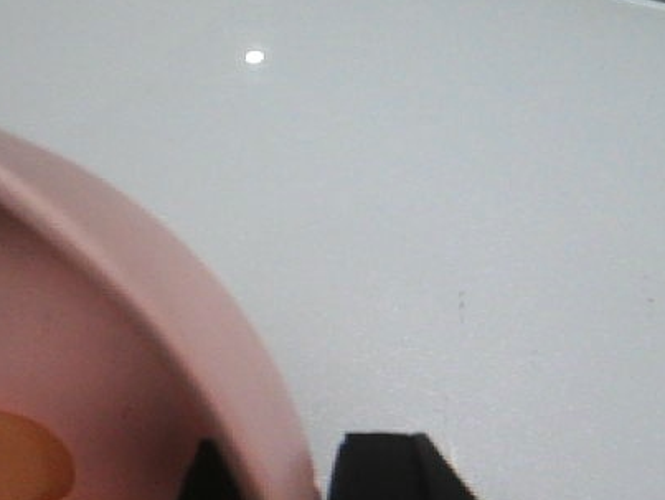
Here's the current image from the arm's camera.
(1) Estimate how far the surface at column 363, row 37 lies from the surface at column 500, row 388 in the physical scene.
Solution: roughly 29.7cm
(2) Tell me which of the surface at column 37, row 330 and the surface at column 606, row 212 is more distant from the lens.
Solution: The surface at column 606, row 212, I'd say.
(3) How far is the surface at column 363, row 37 from where the picture was taken?
Solution: That's 56.9cm.
(4) Tell me the distance between the surface at column 603, row 58 and the surface at column 624, row 429.
Solution: That's roughly 27.7cm.
